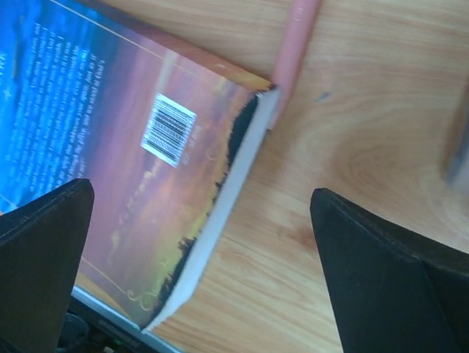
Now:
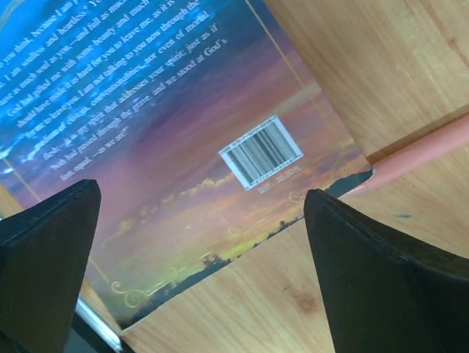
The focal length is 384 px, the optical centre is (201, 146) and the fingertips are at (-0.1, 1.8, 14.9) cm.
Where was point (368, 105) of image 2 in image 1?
[220, 28]
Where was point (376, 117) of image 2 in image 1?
[232, 32]
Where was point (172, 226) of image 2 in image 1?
[144, 225]
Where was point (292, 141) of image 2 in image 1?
[181, 107]
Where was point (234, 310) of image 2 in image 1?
[252, 280]
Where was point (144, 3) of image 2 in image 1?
[54, 67]
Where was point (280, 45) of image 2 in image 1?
[133, 39]
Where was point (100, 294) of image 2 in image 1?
[120, 303]
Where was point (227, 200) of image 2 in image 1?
[167, 182]
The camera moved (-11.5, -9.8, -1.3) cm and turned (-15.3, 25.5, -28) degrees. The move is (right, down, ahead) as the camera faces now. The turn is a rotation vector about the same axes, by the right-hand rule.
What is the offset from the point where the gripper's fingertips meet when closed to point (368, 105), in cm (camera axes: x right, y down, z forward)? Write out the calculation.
Match in image 1: (220, 28)
Lens distortion: small
Without the rotation = (220, 28) rotated by (15.3, -25.5, 28) degrees = (133, -121)
Parallax in x = 133 - 368 = -235 px
Pixels from centre = 133 - 201 = -68 px
Depth = (focal length * move right - pixels from centre * move ahead) / parallax = (384 * (-11.5) - (-68) * (-1.3)) / (-235) = (-4416 - 88.4) / (-235) = -4504.4 / (-235) = 19.2 cm
Right of the camera = (x - centre x) * depth / focal length = (368 - 201) * 19.2 / 384 = 8.3 cm
Down from the camera = (y - centre y) * depth / focal length = (105 - 146) * 19.2 / 384 = -2.0 cm
From the fingertips = (right, down, depth) - fingertips = (8.3, -2.0, 19.2) - (-0.1, 1.8, 14.9) = (8.4, -3.8, 4.3) cm
Between the fingers? no
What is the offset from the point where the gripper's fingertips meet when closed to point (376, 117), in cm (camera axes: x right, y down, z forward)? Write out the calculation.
Match in image 1: (232, 32)
Lens distortion: small
Without the rotation = (232, 32) rotated by (15.3, -25.5, 28) degrees = (143, -107)
Parallax in x = 143 - 376 = -233 px
Pixels from centre = 143 - 201 = -58 px
Depth = (focal length * move right - pixels from centre * move ahead) / parallax = (384 * (-11.5) - (-58) * (-1.3)) / (-233) = (-4416 - 75.4) / (-233) = -4491.4 / (-233) = 19.3 cm
Right of the camera = (x - centre x) * depth / focal length = (376 - 201) * 19.3 / 384 = 8.8 cm
Down from the camera = (y - centre y) * depth / focal length = (117 - 146) * 19.3 / 384 = -1.5 cm
From the fingertips = (right, down, depth) - fingertips = (8.8, -1.5, 19.3) - (-0.1, 1.8, 14.9) = (8.9, -3.3, 4.4) cm
Between the fingers? no
